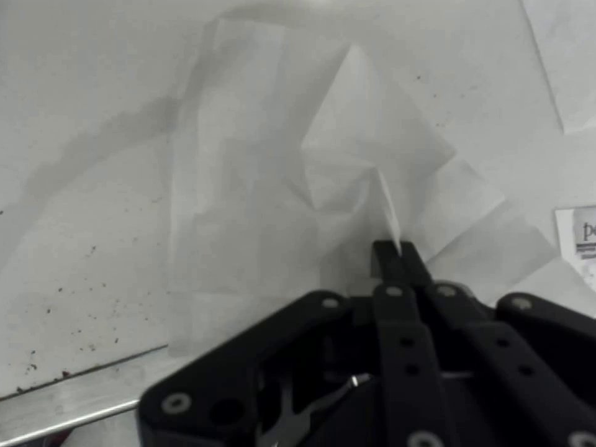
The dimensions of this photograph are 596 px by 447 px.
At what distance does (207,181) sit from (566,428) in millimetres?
143

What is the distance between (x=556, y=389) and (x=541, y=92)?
0.133m

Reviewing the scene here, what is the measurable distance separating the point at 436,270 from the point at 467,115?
6.1 cm

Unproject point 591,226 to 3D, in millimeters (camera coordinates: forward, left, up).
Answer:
(174, -114, -1)

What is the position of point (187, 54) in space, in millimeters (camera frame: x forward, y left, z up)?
(179, 43, 66)

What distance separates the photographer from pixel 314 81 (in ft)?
0.578

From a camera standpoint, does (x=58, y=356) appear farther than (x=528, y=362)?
Yes

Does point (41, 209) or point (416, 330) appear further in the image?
point (41, 209)

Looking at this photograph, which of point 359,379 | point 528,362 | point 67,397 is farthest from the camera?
point 67,397

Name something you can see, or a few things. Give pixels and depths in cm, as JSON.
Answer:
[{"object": "steel-rimmed cutout", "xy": [64, 398], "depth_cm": 17.4}, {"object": "paper towel", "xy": [269, 198], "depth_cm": 17.9}]

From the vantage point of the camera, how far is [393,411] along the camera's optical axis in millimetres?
74

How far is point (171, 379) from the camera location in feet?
0.305

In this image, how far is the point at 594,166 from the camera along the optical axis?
174mm

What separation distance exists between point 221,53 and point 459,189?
0.105m

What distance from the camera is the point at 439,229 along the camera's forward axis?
0.548 feet

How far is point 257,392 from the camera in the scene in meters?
0.094

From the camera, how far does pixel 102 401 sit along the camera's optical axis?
0.567 ft

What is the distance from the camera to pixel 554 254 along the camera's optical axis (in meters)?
0.173
